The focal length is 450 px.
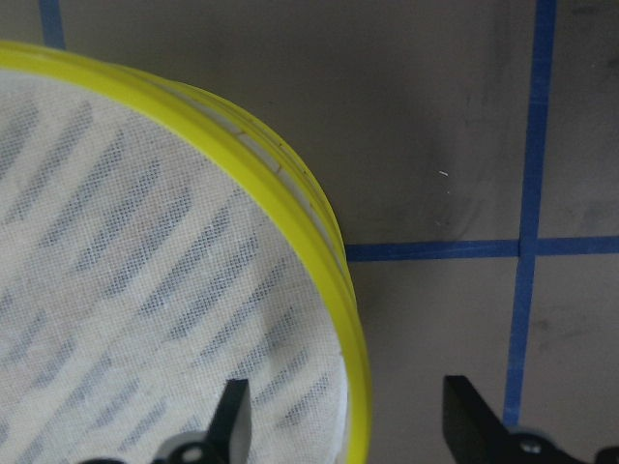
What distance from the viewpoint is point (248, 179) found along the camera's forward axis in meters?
0.11

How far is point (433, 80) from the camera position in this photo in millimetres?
224

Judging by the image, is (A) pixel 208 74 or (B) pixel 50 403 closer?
(B) pixel 50 403

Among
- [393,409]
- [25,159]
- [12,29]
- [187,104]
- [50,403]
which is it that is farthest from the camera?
[393,409]

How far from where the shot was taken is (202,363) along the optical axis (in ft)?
0.54

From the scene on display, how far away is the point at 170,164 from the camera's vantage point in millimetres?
139

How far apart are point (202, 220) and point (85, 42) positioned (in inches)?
5.45

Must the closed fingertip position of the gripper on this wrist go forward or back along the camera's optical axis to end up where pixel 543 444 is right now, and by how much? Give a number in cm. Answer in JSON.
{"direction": "back", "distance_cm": 5.3}

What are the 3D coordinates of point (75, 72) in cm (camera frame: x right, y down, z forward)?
(-5.7, -3.7, 10.6)

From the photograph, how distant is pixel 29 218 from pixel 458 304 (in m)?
0.21

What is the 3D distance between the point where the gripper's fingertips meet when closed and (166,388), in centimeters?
6.7

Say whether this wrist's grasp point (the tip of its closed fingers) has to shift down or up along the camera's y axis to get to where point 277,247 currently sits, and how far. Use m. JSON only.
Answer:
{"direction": "up", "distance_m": 0.054}

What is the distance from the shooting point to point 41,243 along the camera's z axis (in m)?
0.15

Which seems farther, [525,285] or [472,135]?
[525,285]

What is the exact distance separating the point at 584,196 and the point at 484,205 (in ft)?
0.18

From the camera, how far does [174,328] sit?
6.33 inches

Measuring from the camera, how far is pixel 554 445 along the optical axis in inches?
4.29

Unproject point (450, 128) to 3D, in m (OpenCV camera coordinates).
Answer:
(0.069, -0.052, 0.230)

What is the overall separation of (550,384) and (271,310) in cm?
20.2

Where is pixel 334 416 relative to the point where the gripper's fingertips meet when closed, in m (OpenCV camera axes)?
(-0.004, 0.007, 0.001)

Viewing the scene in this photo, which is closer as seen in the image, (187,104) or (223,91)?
(187,104)

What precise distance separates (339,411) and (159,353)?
0.07 m

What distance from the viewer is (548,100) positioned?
226 millimetres

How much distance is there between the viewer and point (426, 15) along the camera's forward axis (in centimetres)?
21.7

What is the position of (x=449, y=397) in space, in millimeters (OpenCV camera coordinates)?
(44, 55, 146)

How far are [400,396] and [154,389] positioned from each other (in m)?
0.16

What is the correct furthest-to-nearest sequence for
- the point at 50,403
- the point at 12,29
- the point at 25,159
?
the point at 12,29
the point at 50,403
the point at 25,159
